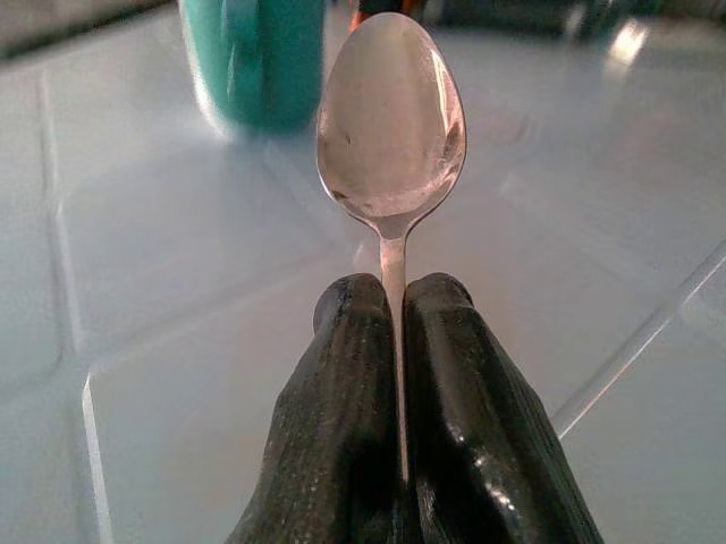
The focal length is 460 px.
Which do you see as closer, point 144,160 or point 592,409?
point 592,409

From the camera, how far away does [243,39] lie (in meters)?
0.216

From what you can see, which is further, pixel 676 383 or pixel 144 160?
pixel 144 160

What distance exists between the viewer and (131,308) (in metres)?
0.159

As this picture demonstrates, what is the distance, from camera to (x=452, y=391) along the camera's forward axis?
6.2 cm

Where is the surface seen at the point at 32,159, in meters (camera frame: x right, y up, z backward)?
(-0.169, 0.053, -0.234)

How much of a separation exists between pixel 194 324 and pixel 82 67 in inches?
11.77

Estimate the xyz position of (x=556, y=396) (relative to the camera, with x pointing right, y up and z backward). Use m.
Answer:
(0.063, -0.043, -0.146)

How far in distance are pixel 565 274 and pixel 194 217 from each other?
0.164 m

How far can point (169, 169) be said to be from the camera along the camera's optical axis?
23.5 cm

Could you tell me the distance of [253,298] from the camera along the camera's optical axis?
168 mm

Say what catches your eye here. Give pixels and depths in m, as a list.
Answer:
- spoon (391, 120): 0.125 m

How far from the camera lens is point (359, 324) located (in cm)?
7.3

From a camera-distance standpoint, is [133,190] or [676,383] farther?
[133,190]

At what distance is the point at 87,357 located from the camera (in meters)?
0.142

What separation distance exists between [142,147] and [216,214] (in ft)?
0.268

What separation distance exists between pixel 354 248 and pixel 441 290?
10.9 centimetres

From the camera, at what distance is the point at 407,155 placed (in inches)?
4.92
